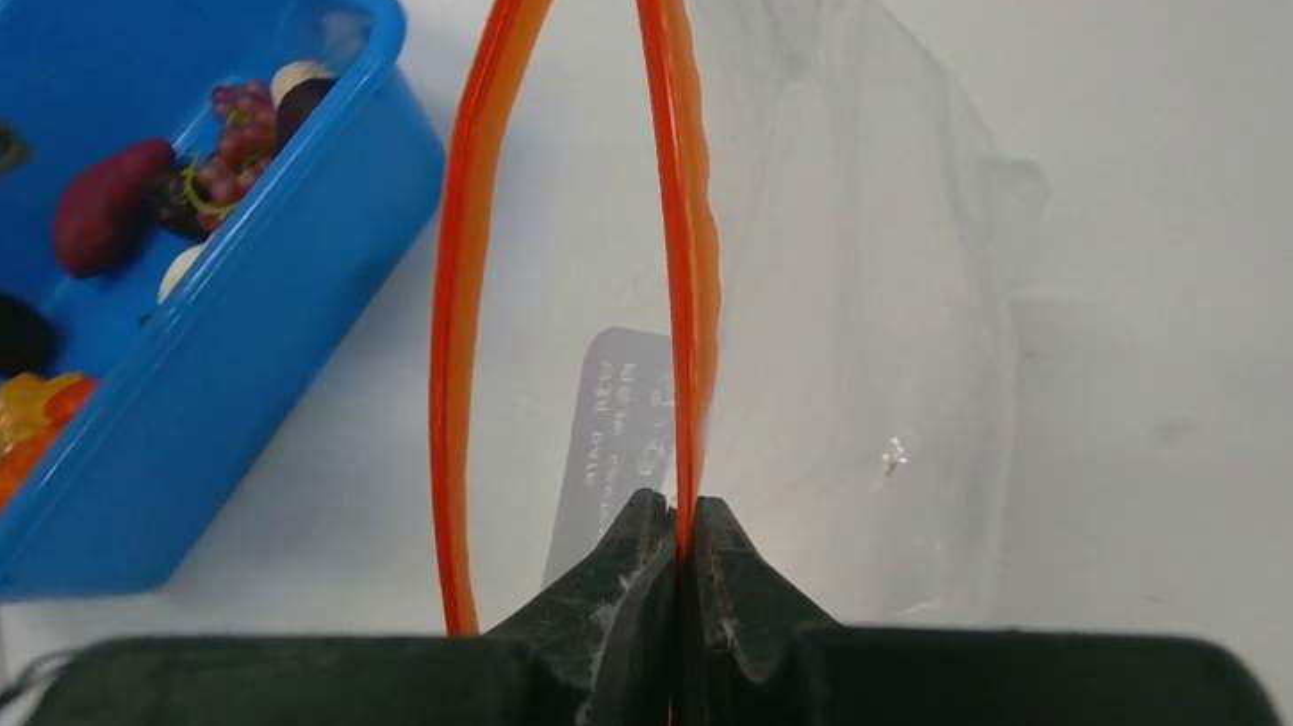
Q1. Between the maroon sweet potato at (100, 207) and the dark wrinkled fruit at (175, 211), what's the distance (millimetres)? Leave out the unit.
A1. 61

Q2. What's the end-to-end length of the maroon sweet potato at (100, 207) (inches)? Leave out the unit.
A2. 3.8

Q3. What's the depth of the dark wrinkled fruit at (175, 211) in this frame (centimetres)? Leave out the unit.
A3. 50.4

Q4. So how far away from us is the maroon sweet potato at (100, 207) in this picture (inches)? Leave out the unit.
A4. 20.3

